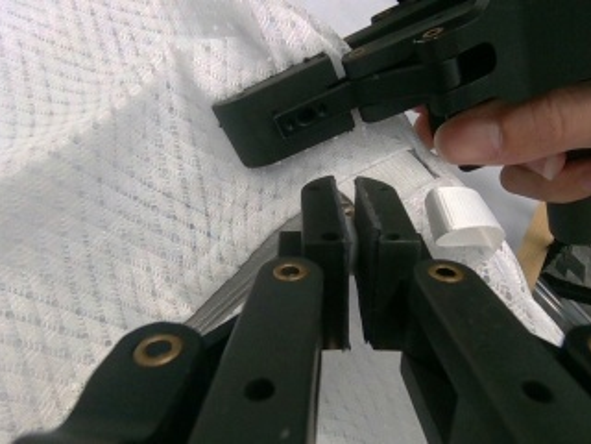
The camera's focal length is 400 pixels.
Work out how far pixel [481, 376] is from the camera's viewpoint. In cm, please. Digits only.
5.2
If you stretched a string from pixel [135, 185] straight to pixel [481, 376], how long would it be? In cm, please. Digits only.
13.7
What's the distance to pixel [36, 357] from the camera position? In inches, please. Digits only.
5.0
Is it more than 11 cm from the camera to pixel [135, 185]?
yes
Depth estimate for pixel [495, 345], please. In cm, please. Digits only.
5.7
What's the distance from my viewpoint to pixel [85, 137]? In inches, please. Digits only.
6.0
